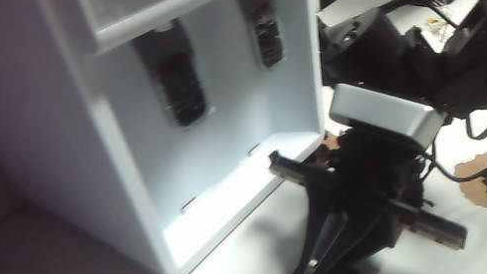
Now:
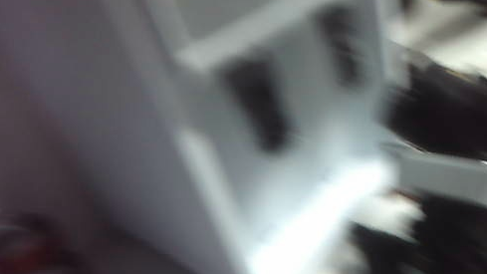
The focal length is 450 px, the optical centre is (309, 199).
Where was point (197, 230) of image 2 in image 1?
[103, 199]
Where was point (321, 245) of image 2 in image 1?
[233, 211]
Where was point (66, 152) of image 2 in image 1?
out of view
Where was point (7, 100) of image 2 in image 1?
out of view
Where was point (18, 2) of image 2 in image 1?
out of view
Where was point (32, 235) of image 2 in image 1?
out of view
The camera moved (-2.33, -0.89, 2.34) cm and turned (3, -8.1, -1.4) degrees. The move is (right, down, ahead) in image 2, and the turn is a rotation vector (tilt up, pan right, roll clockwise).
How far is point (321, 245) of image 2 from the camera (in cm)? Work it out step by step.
Same point in image 1: (233, 211)
Lens distortion: small
Corrected for the turn = (233, 211) rotated by (-3, 8.1, 1.4) degrees = (297, 233)
Disparity in x = 297 - 321 = -24 px
Pixels from centre = 297 - 309 = -12 px
Depth = (focal length * move right - pixels from centre * move ahead) / disparity = (450 * (-2.33) - (-12) * 2.34) / (-24) = (-1048.5 - (-28.08)) / (-24) = -1020.42 / (-24) = 42.5 cm
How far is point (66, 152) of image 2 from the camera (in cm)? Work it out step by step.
Same point in image 1: out of view, so can't triangulate
Depth: about 46.9 cm
